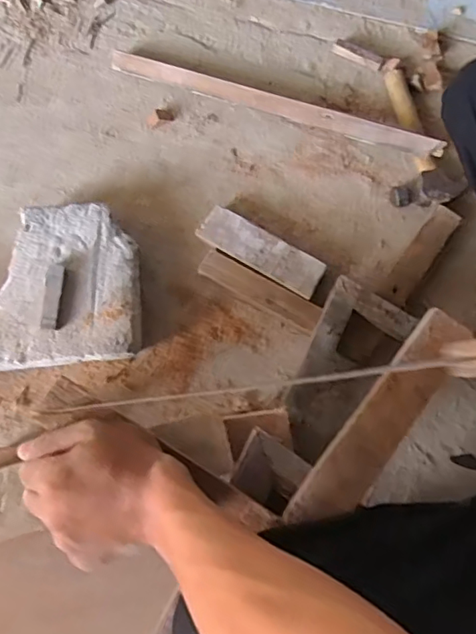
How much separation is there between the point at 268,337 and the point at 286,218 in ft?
0.549

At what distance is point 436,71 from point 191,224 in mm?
445

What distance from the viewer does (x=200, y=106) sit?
30.15 inches

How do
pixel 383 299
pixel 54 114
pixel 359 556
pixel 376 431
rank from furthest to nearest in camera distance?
pixel 54 114 → pixel 383 299 → pixel 376 431 → pixel 359 556

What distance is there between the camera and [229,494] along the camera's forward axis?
1.420 ft

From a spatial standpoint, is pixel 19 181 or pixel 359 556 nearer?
pixel 359 556

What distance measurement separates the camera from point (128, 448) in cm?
40.1

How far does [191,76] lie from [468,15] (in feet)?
1.511

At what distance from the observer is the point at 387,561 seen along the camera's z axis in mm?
360

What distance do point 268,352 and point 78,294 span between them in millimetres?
255

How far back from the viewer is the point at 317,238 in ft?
2.421

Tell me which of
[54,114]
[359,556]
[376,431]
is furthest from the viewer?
[54,114]

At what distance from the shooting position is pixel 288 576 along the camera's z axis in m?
0.255

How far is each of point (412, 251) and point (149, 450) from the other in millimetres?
468

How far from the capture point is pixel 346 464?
1.424ft

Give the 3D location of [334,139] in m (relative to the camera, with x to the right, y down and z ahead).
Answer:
(0.142, -0.264, 0.761)

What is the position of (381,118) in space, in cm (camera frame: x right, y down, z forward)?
(21.4, -29.7, 76.6)

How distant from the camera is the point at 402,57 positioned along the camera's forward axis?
0.791 meters

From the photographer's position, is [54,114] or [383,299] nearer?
[383,299]

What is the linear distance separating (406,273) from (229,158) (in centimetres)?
29.1

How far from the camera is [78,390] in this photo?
1.444ft

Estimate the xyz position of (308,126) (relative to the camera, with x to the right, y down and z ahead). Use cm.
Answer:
(10.4, -28.0, 74.6)

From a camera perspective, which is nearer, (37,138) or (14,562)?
(14,562)
